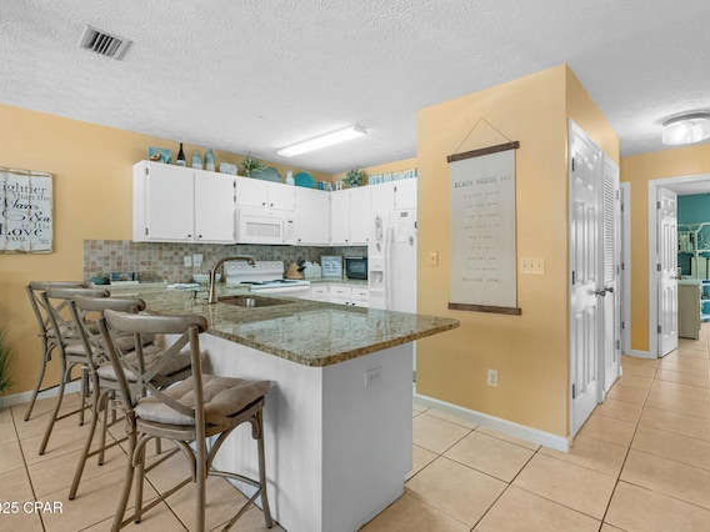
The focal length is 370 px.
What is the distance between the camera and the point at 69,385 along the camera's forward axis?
3.46 meters

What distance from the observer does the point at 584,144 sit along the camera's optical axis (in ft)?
8.58

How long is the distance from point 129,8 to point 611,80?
298cm

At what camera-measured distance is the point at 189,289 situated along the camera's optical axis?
138 inches

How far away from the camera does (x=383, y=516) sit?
1738 millimetres

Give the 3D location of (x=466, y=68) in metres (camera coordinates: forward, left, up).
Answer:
(2.39, -0.73, 1.29)

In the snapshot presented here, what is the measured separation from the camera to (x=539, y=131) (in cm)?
239

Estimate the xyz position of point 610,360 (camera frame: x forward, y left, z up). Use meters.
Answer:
(3.38, -2.39, -0.88)

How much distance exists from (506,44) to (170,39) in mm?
1933

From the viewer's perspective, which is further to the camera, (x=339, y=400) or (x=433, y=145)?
(x=433, y=145)

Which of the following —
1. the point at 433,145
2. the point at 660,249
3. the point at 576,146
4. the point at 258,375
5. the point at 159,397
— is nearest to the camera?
the point at 159,397

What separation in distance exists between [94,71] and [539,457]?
12.5ft

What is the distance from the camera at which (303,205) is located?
4.92m

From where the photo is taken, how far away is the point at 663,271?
4.24m

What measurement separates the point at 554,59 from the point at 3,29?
10.4 ft

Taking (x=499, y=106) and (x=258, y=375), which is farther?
(x=499, y=106)

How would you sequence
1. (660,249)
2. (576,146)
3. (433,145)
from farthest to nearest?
(660,249), (433,145), (576,146)

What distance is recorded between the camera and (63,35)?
2192 millimetres

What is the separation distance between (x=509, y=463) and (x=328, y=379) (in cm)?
141

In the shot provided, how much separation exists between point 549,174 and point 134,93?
3045mm

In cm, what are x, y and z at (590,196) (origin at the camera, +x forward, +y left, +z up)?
(279, -182, 53)

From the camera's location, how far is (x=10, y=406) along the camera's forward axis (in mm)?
3174
